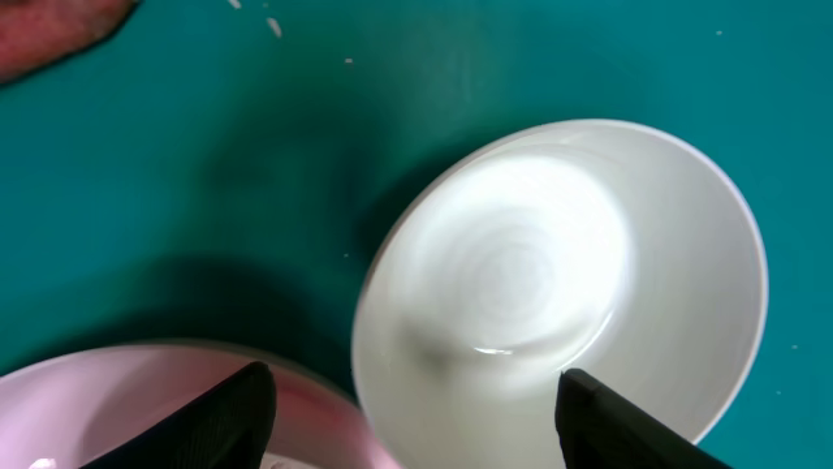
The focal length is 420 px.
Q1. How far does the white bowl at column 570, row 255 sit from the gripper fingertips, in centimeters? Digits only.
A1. 8.7

